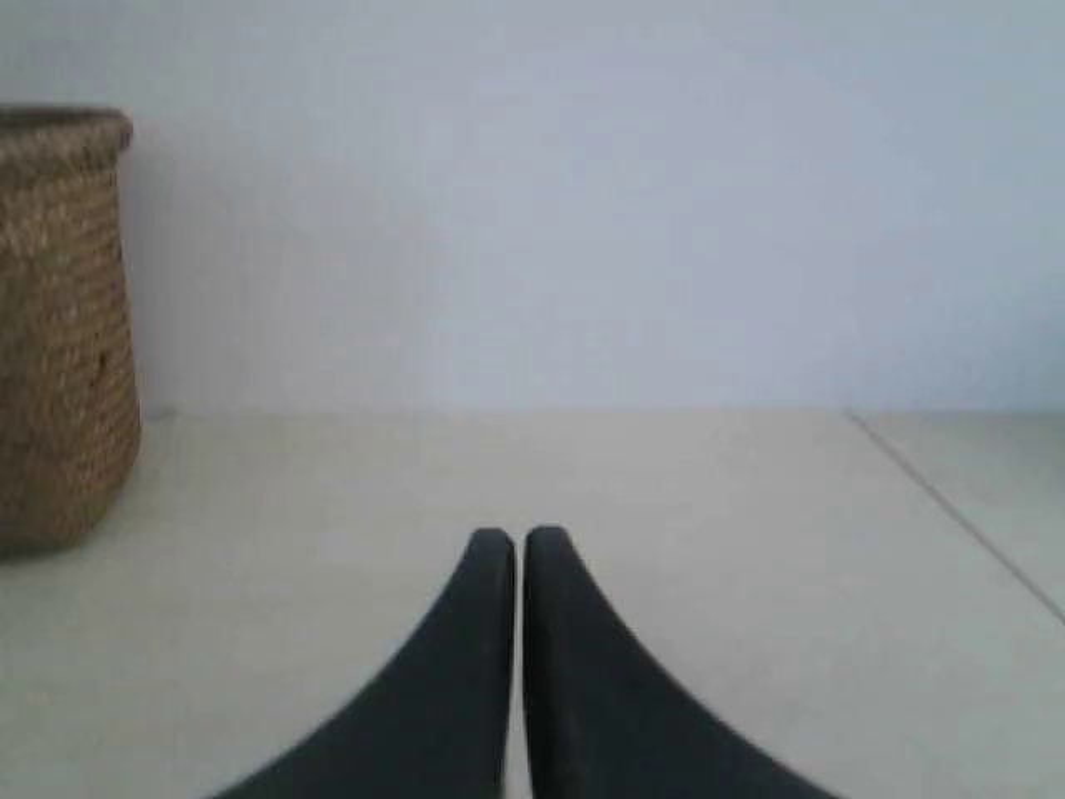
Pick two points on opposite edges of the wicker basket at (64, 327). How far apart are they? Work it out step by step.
Real size ≈ 28.8 cm
Edge pixels: (70, 107), (70, 545)
Apparent size = 545 - 107 = 438 px
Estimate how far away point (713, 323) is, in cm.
68.0
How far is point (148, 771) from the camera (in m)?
0.361
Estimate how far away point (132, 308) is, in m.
0.636
